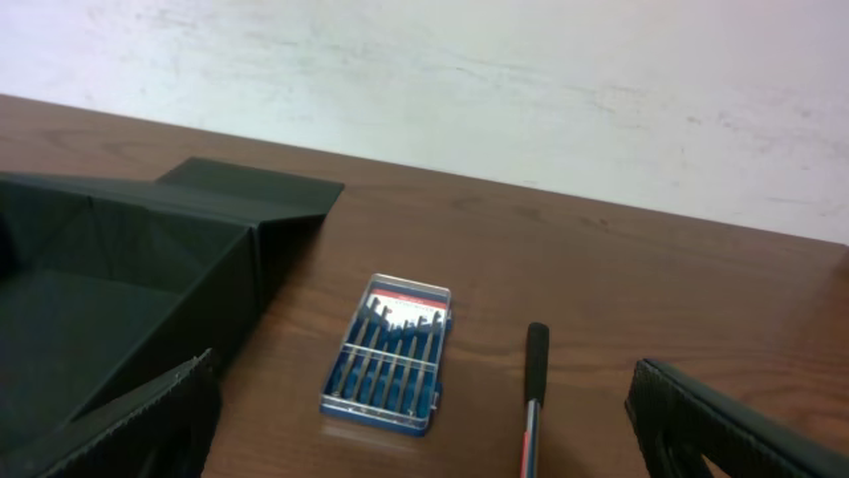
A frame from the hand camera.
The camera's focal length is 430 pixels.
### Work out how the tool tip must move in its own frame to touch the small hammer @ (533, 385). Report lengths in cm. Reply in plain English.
Shift 8.0 cm right, 15.3 cm down and 16.5 cm forward.

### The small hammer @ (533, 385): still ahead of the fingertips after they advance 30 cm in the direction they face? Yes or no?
no

